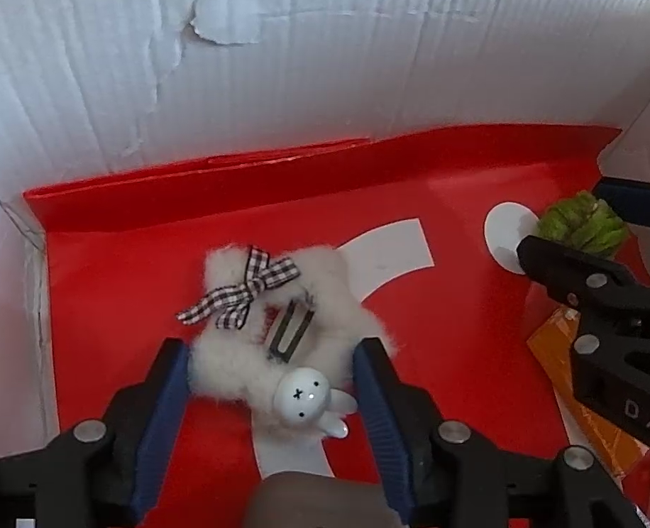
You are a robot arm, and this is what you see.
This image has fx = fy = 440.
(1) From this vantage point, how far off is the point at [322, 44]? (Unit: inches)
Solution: 4.3 inches
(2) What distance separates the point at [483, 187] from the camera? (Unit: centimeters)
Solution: 17.5 centimeters
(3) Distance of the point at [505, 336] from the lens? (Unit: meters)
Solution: 0.153 meters
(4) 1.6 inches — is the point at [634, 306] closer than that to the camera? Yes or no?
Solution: no
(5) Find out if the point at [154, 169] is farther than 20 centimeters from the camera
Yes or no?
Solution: no
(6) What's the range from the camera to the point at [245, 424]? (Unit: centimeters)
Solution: 12.7 centimeters
